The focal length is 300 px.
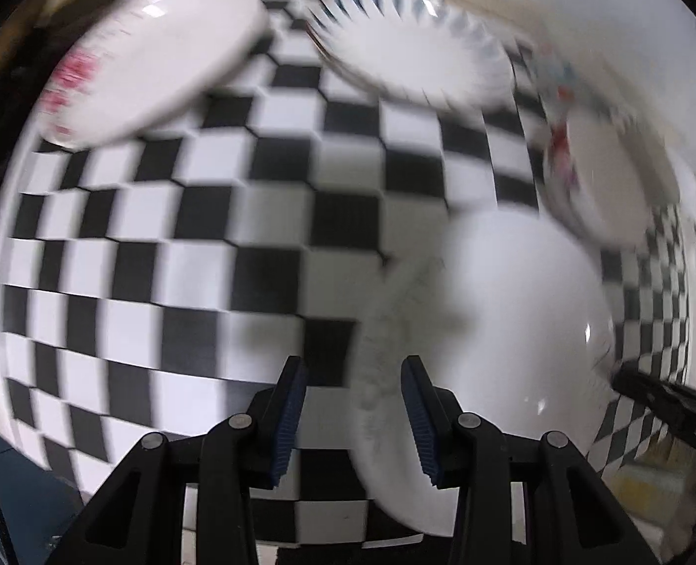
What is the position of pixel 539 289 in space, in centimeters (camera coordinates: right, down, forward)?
(14.9, 0.6, 20.1)

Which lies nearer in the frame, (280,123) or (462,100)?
(280,123)

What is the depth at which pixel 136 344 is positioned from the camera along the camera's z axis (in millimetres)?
161

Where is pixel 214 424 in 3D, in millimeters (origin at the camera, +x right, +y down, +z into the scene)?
(-85, 90, 164)

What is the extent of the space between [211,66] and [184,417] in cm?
28.0

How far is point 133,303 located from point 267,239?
0.104m

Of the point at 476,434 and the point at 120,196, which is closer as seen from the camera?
the point at 476,434

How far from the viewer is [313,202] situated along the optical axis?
0.192 metres

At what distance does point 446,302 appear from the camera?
0.186 meters

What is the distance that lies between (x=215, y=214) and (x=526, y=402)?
0.848ft

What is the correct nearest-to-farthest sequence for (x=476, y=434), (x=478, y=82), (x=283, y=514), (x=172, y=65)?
(x=476, y=434), (x=283, y=514), (x=172, y=65), (x=478, y=82)

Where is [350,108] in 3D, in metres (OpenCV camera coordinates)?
(0.002, -0.135, 0.206)

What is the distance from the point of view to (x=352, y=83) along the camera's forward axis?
21.1 cm

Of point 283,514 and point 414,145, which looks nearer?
point 283,514

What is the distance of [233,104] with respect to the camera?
193mm

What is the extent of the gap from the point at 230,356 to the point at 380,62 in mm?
269

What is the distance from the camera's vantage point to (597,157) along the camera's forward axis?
0.183 metres

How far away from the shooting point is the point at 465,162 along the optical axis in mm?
216

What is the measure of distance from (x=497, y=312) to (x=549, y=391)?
3.43 inches

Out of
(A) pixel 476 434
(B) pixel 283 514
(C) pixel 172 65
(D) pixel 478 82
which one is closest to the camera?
(A) pixel 476 434

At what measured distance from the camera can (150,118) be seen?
18.0cm

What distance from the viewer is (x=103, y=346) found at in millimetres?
156

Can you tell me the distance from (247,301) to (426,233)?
12.7cm
